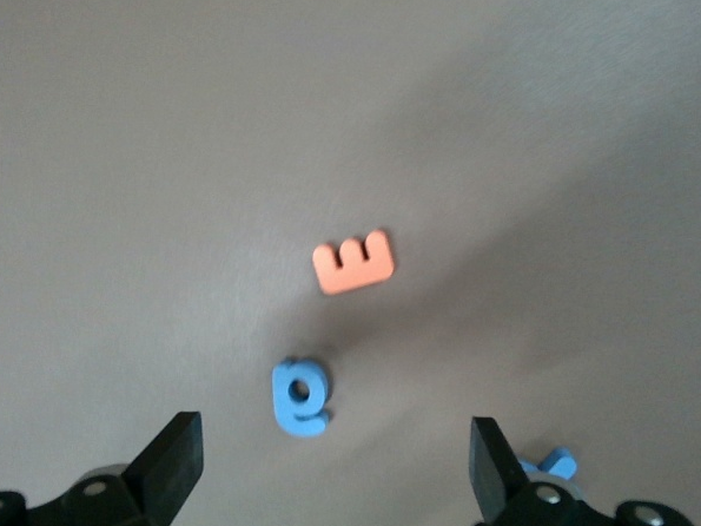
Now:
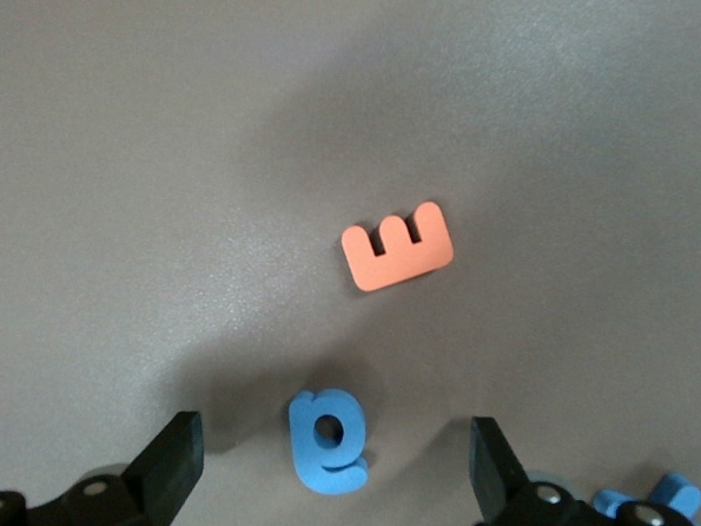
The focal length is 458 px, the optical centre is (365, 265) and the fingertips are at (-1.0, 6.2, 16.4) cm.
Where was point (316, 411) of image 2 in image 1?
[291, 376]
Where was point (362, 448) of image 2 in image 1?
[322, 405]
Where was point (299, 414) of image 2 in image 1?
[279, 377]
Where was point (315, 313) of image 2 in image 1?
[294, 306]
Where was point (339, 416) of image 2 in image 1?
[307, 381]
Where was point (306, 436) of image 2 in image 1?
[284, 394]
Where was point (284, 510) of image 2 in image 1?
[267, 445]
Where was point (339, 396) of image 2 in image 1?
[309, 366]
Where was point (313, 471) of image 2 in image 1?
[288, 419]
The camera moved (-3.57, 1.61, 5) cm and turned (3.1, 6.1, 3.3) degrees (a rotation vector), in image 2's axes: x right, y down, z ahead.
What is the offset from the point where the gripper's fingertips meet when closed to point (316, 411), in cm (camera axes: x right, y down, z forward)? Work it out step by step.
In image 1: (291, 376)
Lens distortion: small
Without the rotation = (291, 376) rotated by (-3.1, -6.1, -3.3) degrees = (246, 411)
Shift in x = 246 - 316 = -70 px
Pixels from centre = 246 - 365 = -119 px
Depth = (focal length * move right - pixels from centre * move ahead) / shift = (458 * (-3.57) - (-119) * 5) / (-70) = (-1635.06 - (-595)) / (-70) = -1040.06 / (-70) = 14.9 cm
Right of the camera = (x - centre x) * depth / focal length = (316 - 365) * 14.9 / 458 = -1.6 cm
Down from the camera = (y - centre y) * depth / focal length = (411 - 265) * 14.9 / 458 = 4.7 cm
Offset = (right, down, depth) - fingertips = (-1.6, 4.7, 14.9) - (-1.0, 6.2, 16.4) = (-0.6, -1.5, -1.5) cm
Is that point where the fingertips would close? maybe
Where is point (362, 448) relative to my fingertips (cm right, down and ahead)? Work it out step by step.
In image 1: (322, 405)
Lens distortion: small
Without the rotation = (322, 405) rotated by (-3.1, -6.1, -3.3) degrees = (280, 439)
Shift in x = 280 - 362 = -82 px
Pixels from centre = 280 - 365 = -85 px
Depth = (focal length * move right - pixels from centre * move ahead) / shift = (458 * (-3.57) - (-85) * 5) / (-82) = (-1635.06 - (-425)) / (-82) = -1210.06 / (-82) = 14.8 cm
Right of the camera = (x - centre x) * depth / focal length = (362 - 365) * 14.8 / 458 = -0.1 cm
Down from the camera = (y - centre y) * depth / focal length = (448 - 265) * 14.8 / 458 = 5.9 cm
Offset = (right, down, depth) - fingertips = (-0.1, 5.9, 14.8) - (-1.0, 6.2, 16.4) = (0.9, -0.3, -1.6) cm
Is that point where the fingertips would close? yes
